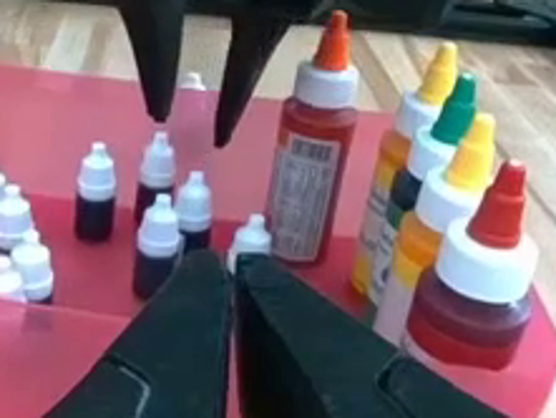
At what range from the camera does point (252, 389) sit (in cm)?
9.3

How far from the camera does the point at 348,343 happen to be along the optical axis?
8.1cm

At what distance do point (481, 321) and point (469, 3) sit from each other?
61.2 cm

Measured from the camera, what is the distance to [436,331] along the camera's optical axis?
263mm

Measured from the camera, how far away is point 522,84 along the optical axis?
68.8 cm

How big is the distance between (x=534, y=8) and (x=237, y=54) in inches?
22.31

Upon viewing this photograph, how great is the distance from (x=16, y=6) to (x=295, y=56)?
9.65 inches

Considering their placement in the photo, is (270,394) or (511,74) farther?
(511,74)

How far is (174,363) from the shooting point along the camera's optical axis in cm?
7.5

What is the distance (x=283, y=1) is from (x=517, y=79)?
43.8 centimetres

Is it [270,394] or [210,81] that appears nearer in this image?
[270,394]

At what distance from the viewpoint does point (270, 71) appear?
0.63 meters

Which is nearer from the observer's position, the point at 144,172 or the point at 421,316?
the point at 421,316

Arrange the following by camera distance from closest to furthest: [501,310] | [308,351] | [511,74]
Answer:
[308,351]
[501,310]
[511,74]

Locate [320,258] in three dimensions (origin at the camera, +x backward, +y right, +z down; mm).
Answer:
(-402, 19, 23)

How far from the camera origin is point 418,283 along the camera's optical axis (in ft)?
0.90

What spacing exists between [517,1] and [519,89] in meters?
0.18

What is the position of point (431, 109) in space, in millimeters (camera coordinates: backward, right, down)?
(-334, 59, -40)

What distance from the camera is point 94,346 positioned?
24.4cm

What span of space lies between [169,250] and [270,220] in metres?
0.07

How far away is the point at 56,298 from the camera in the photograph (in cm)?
35.0

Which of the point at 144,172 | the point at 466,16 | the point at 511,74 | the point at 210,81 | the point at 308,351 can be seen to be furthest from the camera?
the point at 466,16

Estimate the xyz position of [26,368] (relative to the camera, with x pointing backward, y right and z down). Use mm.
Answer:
(-251, -78, 50)
